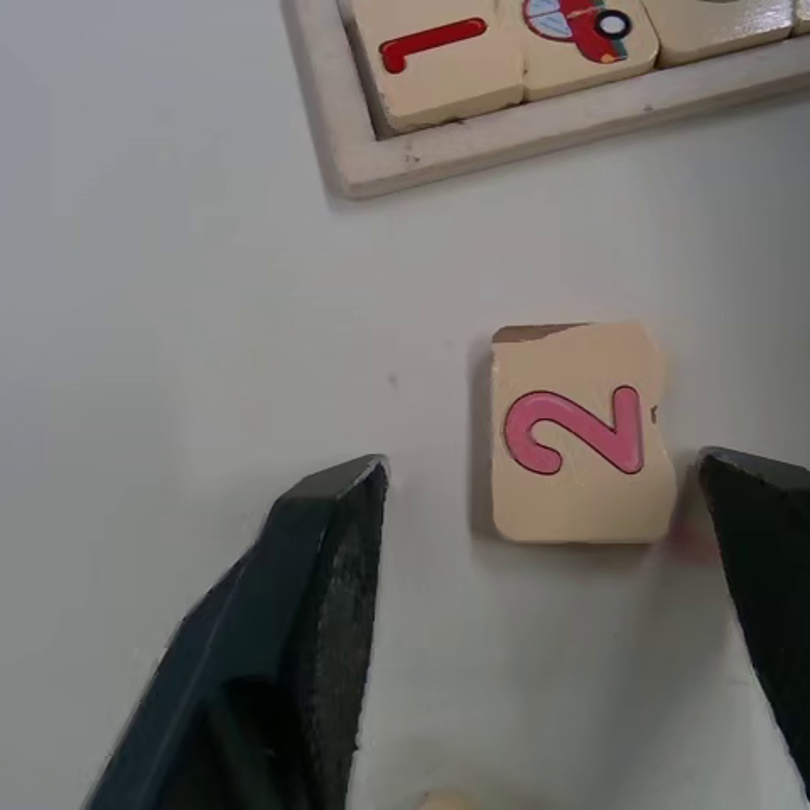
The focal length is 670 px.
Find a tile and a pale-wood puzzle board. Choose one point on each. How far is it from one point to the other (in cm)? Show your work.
Tile: pixel (581, 471), depth ≈ 10.3 cm
Pale-wood puzzle board: pixel (365, 164), depth ≈ 12.1 cm
Gap across the image ≈ 6.5 cm
Depth gap = 12.1 - 10.3 = 1.8 cm
Distance = √(gap across the image² + depth gap²) = √(6.5² + 1.8²) = 6.7 cm
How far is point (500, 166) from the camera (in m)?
0.122
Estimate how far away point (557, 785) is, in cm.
9.2
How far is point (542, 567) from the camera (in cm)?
10.1
